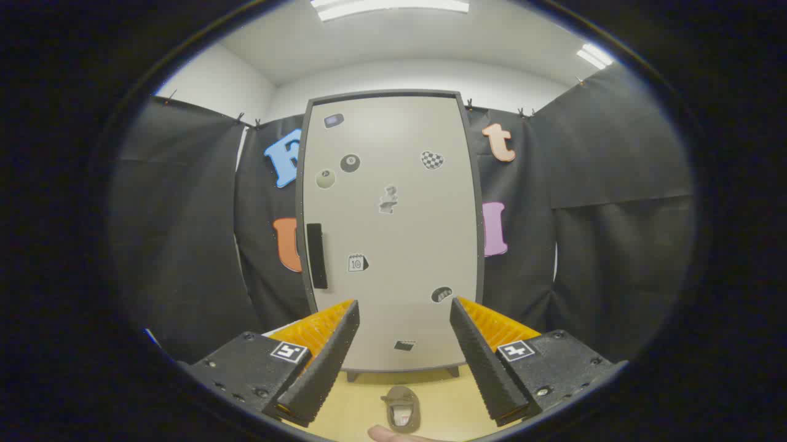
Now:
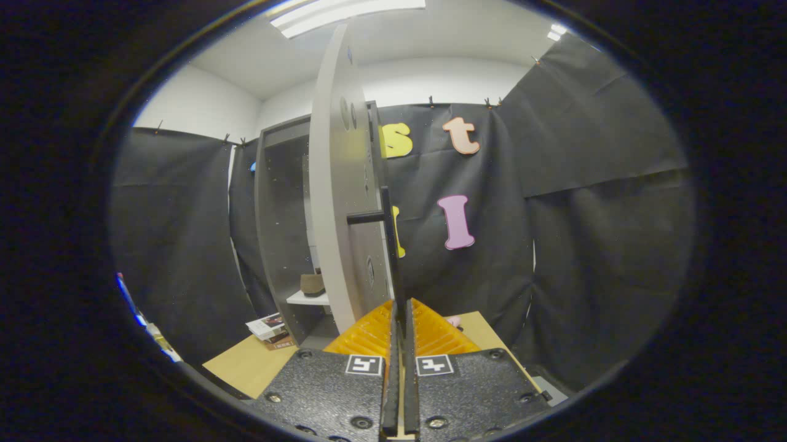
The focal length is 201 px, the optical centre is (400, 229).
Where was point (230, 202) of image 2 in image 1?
[235, 190]
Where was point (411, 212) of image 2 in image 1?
hidden
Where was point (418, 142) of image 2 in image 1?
hidden
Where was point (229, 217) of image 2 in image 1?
[237, 208]
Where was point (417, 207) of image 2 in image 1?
hidden
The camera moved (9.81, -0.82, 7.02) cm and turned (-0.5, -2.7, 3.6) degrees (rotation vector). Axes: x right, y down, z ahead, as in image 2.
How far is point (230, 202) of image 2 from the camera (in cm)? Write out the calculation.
Match in image 1: (235, 190)
Lens distortion: too large to triangulate
Estimated depth ~ 94.8 cm
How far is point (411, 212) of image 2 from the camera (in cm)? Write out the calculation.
Match in image 1: hidden, so can't triangulate
Estimated depth ~ 102.3 cm
